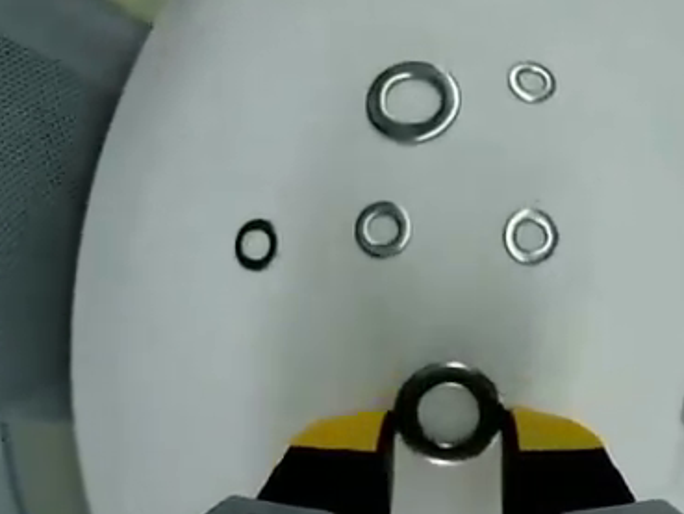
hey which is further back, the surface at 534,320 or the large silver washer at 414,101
the large silver washer at 414,101

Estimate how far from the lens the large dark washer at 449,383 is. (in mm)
120 millimetres

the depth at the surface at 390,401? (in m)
0.125 metres

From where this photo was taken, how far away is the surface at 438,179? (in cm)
13.2 centimetres

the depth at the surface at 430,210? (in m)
0.131 metres

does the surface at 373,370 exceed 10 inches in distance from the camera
no

